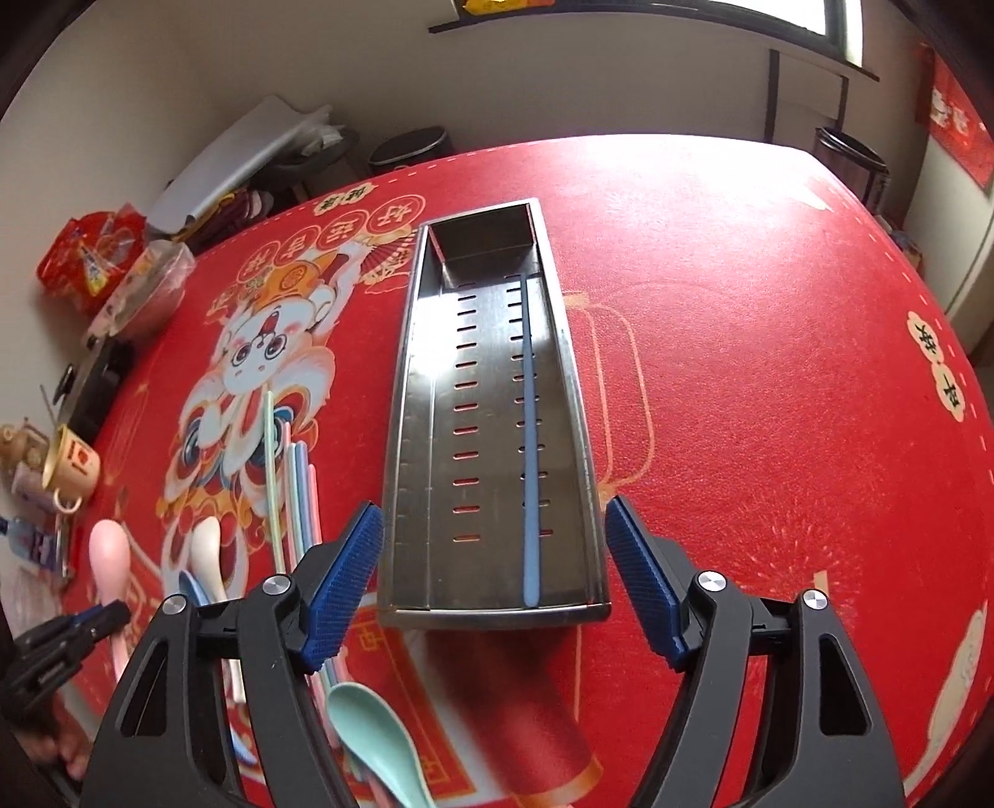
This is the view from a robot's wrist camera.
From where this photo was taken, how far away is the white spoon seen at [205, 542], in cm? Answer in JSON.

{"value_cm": 20.9}

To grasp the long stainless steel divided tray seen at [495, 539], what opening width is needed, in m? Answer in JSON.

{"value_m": 0.093}

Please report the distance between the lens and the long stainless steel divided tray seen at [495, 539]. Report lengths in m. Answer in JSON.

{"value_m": 0.188}

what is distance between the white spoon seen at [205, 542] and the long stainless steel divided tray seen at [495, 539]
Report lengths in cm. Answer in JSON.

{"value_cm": 21.0}

